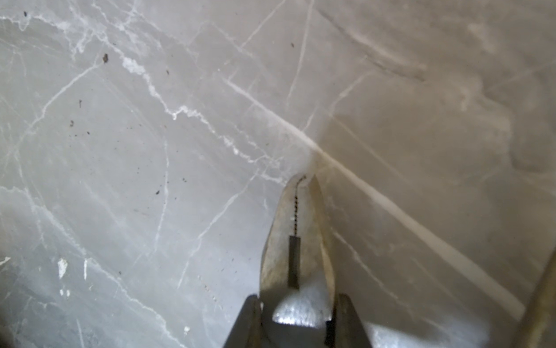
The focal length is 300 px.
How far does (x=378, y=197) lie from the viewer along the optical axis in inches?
3.74

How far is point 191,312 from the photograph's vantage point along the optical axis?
0.435ft

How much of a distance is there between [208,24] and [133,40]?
3.6 cm

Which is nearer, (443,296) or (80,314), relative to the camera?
(443,296)

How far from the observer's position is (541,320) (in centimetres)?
7.3

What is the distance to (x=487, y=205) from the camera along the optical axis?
0.08 metres

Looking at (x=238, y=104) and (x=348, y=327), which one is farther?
(x=238, y=104)

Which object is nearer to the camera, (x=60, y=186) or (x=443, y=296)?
(x=443, y=296)

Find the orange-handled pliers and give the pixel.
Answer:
(297,242)

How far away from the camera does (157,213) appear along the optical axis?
0.13 metres

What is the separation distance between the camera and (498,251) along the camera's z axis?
8.5cm

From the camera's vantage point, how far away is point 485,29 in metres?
0.08

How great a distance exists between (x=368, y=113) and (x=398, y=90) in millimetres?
11

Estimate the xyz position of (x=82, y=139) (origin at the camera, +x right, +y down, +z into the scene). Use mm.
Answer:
(-88, -15, 139)

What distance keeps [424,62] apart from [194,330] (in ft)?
0.42

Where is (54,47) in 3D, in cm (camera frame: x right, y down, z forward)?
(-10.1, -5.4, 13.6)

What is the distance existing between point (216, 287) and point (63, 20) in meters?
0.13

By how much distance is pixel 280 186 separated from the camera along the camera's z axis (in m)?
0.11
